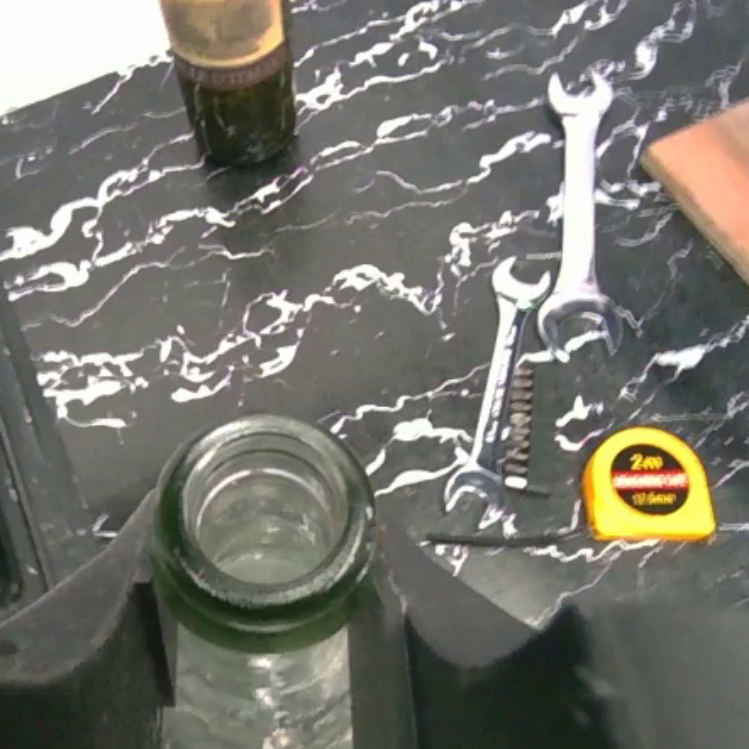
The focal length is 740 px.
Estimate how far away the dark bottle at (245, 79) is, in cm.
45.3
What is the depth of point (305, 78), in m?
0.528
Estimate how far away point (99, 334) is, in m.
0.456
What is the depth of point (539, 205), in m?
0.469
